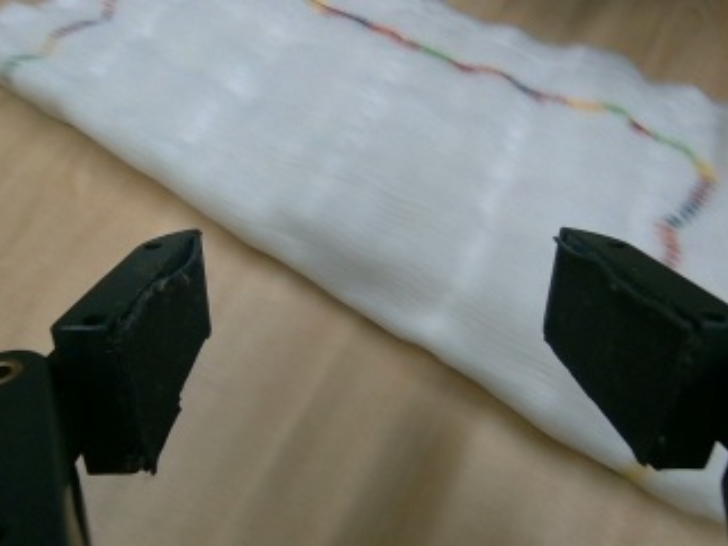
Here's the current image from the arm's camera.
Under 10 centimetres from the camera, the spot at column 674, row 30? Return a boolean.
False
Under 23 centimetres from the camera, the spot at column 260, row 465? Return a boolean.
True
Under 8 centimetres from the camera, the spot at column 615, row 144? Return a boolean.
False
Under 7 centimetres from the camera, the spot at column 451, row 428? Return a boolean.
False
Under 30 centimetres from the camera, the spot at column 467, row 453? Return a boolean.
True
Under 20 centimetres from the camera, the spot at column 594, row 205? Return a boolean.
True
